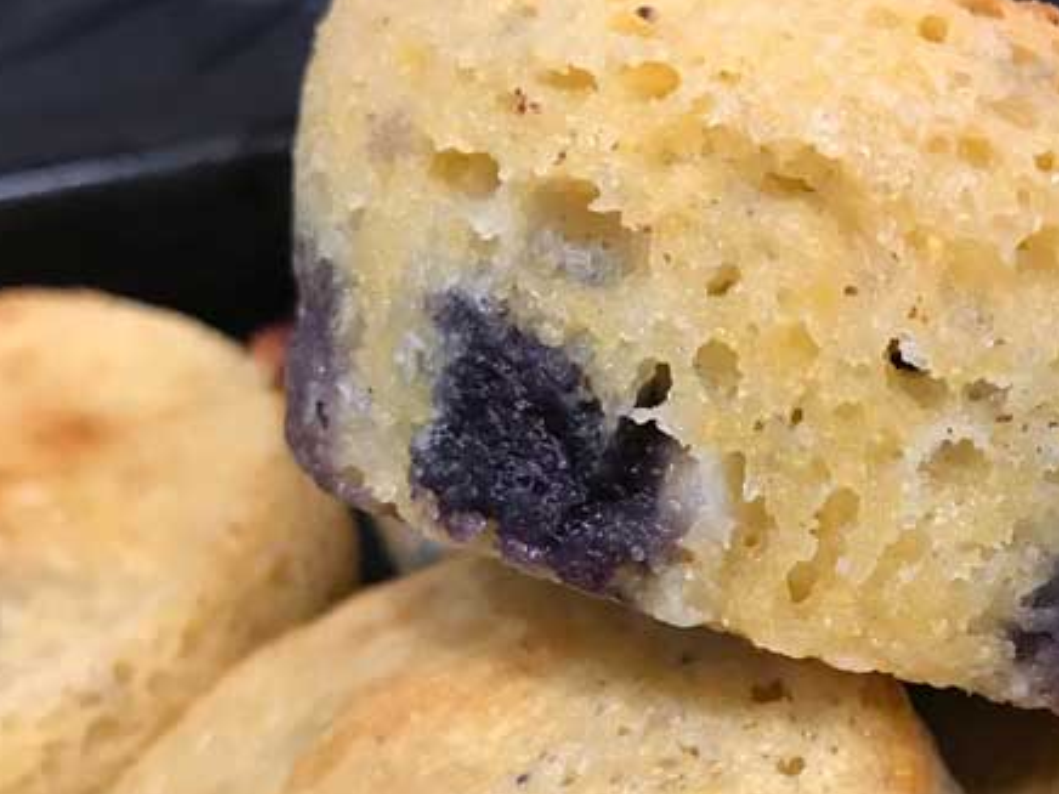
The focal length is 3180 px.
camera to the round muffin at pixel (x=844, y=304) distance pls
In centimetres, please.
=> 17.5 cm
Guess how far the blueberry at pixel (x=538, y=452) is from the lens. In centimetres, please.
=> 18.6 cm
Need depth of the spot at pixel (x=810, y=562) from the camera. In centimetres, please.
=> 18.2 cm
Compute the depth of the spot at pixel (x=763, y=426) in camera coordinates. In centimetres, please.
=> 17.8 cm
